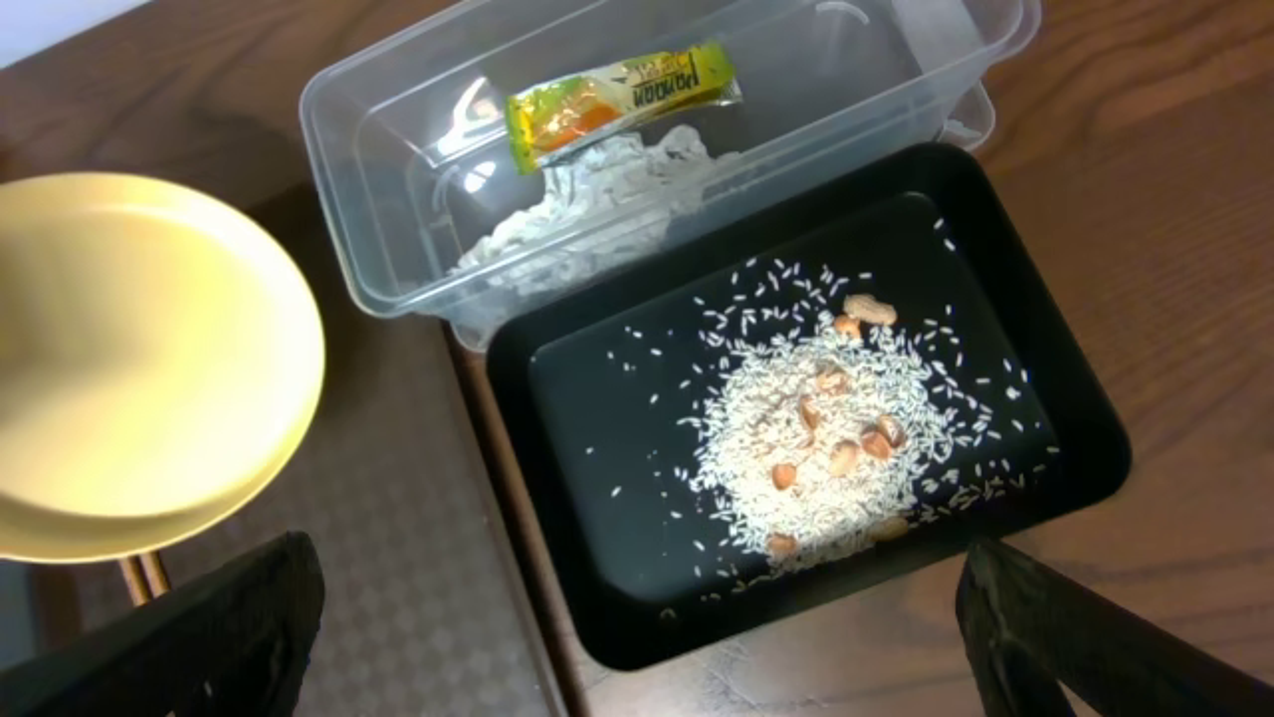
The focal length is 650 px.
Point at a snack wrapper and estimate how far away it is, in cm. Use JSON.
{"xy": [572, 110], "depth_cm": 36.6}
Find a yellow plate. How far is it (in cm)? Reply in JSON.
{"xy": [162, 329], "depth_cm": 35.3}
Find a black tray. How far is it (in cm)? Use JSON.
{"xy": [878, 220], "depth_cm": 35.9}
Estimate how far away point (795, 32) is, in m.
0.386
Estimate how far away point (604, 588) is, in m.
0.351
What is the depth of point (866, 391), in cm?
34.4
